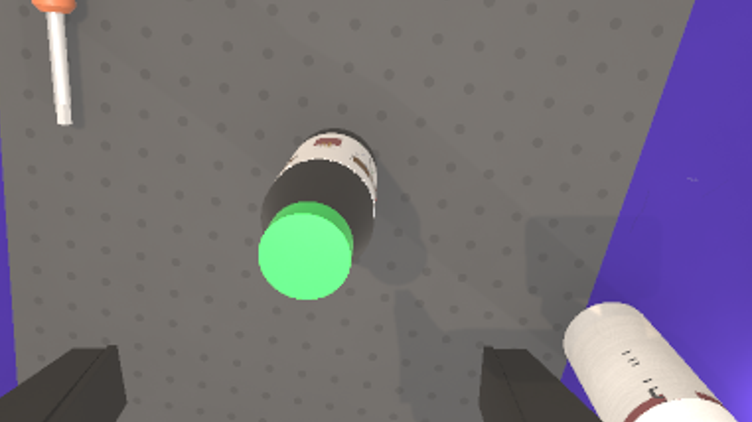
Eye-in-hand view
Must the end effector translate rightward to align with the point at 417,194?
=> yes
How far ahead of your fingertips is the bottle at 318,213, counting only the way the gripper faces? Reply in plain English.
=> The remaining forward travel before the fingers are even with the bottle at 318,213 is 0.090 meters.
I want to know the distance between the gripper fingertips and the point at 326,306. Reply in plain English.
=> From the end effector fingertips to the point at 326,306 it is 0.227 meters.
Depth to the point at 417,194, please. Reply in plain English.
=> The camera depth at the point at 417,194 is 0.296 meters.
